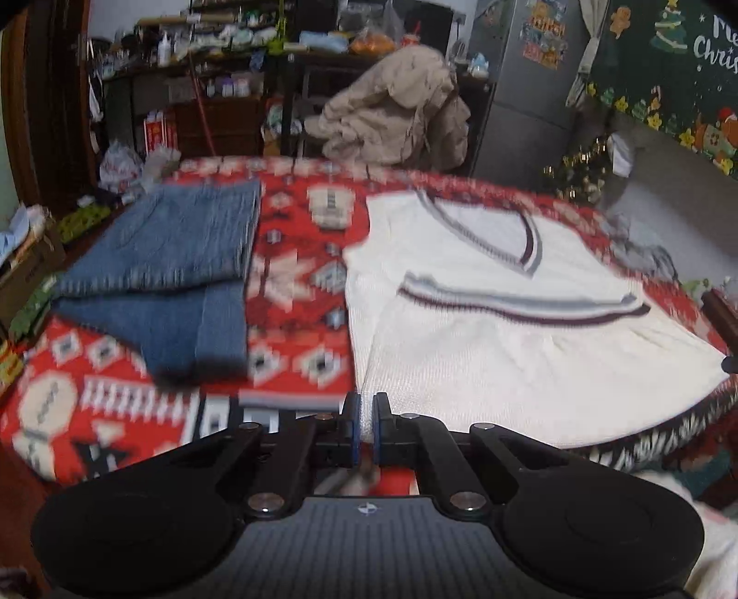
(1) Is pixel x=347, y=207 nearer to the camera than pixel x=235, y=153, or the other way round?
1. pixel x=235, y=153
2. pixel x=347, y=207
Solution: 2. pixel x=347, y=207
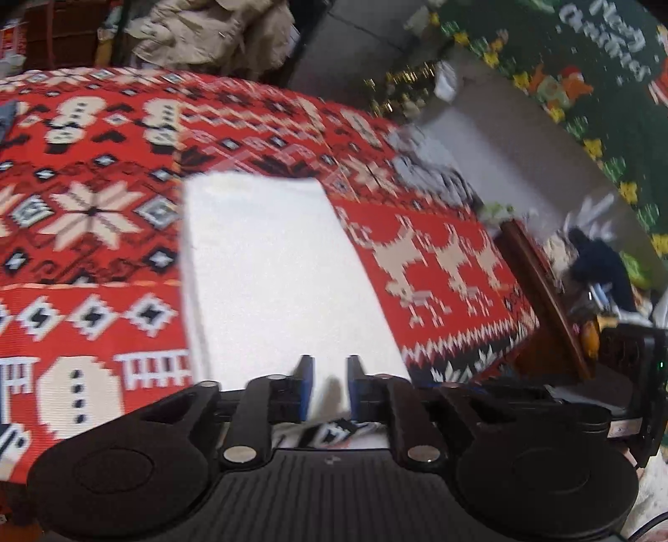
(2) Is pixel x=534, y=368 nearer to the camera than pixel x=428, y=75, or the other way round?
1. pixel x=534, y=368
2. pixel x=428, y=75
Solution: 1. pixel x=534, y=368
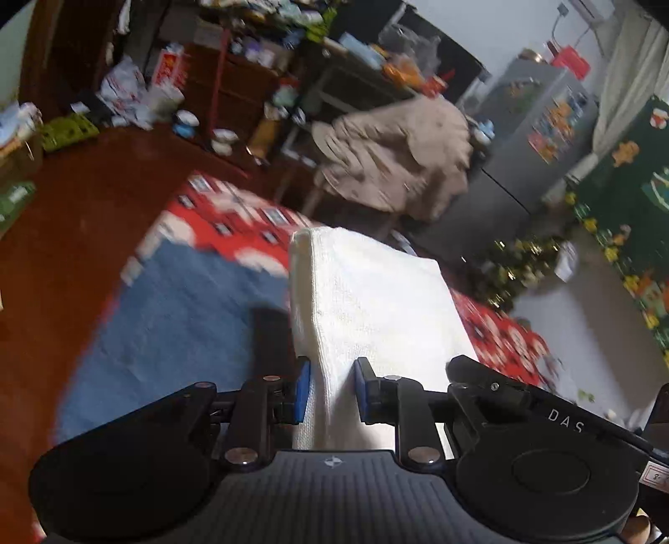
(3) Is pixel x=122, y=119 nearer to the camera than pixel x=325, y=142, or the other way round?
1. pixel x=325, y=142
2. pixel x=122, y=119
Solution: 1. pixel x=325, y=142
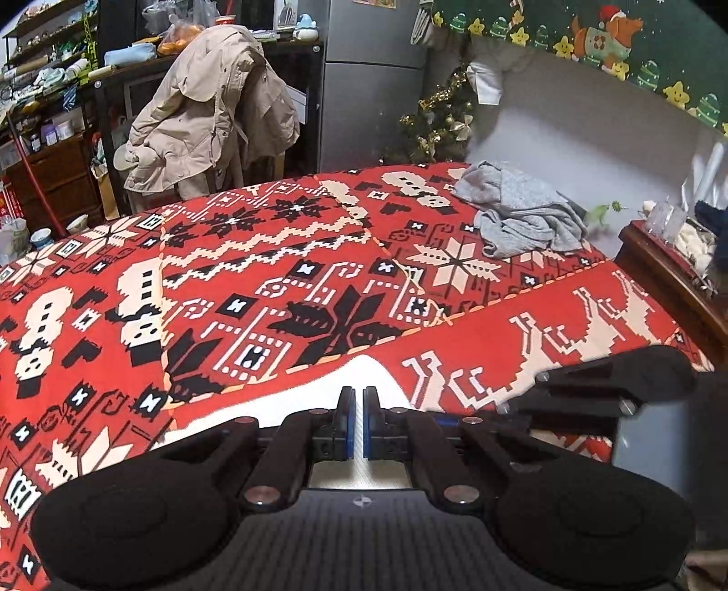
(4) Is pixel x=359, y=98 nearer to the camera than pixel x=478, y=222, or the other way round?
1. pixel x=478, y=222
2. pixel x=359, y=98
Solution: 1. pixel x=478, y=222
